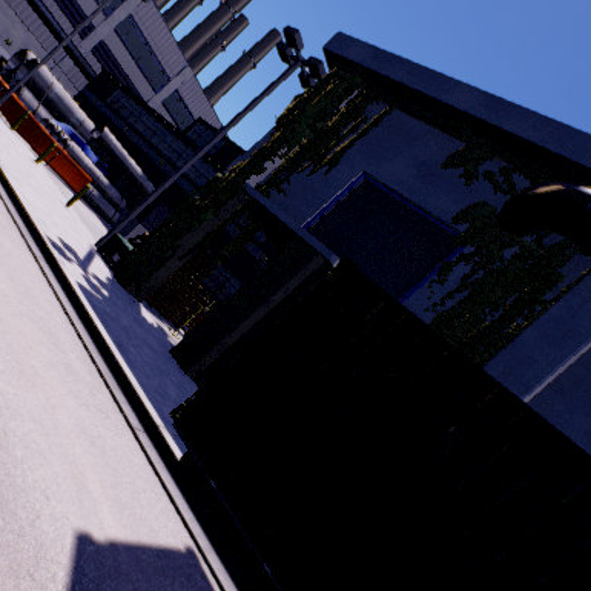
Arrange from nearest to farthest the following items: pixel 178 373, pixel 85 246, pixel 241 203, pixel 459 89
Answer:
pixel 178 373, pixel 459 89, pixel 85 246, pixel 241 203

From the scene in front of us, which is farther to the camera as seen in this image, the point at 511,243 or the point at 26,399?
the point at 511,243

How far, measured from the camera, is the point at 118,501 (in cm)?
520

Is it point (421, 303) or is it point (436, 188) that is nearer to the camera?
point (421, 303)

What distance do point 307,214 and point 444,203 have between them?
12.3 ft

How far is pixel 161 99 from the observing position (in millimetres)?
48886

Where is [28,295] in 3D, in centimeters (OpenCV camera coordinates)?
(-453, 0, 778)

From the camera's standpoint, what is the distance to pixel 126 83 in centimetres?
4593

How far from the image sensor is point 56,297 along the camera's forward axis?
29.8 ft

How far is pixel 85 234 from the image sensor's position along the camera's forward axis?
56.2ft

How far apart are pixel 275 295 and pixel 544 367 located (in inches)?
253

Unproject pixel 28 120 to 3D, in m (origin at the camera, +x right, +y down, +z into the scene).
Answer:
(-14.00, -9.08, 24.63)

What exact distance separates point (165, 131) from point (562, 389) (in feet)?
102

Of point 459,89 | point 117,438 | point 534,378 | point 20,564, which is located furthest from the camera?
point 459,89

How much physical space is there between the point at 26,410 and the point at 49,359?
171 centimetres

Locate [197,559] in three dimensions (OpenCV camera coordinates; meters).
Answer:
(-1.24, 3.31, 5.80)

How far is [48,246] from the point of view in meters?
10.5

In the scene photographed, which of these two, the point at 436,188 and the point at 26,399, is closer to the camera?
the point at 26,399

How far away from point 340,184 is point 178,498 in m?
10.9

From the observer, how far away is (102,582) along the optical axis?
12.7ft

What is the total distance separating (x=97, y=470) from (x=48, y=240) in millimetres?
7385

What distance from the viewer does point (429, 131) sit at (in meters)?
15.1

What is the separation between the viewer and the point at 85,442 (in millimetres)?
5550
